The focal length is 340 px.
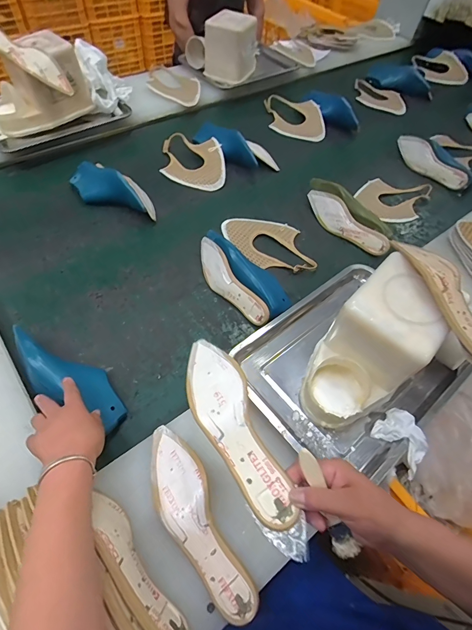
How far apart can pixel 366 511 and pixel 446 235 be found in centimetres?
73.0

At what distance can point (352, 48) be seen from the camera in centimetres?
149.2

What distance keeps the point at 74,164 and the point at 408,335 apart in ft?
3.236

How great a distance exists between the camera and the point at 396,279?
489 mm

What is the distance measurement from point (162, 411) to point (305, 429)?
244mm

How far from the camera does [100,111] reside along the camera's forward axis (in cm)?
102.5

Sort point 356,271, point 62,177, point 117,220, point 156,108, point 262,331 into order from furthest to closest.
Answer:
point 156,108 > point 62,177 > point 117,220 > point 356,271 > point 262,331

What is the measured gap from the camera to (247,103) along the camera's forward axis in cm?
118.7

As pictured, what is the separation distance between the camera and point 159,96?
1.158 metres

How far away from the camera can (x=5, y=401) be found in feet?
1.765

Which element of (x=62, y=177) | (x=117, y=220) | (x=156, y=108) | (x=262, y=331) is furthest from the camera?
(x=156, y=108)

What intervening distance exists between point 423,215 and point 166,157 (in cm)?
77.3

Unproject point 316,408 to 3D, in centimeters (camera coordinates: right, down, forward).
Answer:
(12.1, 14.1, 51.3)

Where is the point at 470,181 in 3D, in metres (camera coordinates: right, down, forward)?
(0.698, -0.397, 1.009)

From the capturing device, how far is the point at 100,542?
1.259 ft

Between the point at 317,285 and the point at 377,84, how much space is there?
48.66 inches

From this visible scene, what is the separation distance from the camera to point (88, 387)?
1.836 ft

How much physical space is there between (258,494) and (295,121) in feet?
3.994

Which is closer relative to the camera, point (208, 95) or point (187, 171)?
point (187, 171)

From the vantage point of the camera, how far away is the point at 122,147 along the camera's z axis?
1.050m

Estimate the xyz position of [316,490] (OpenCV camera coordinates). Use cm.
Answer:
(8.2, 18.1, 34.9)

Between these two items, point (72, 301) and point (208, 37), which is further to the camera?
point (208, 37)

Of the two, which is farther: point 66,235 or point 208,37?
point 208,37
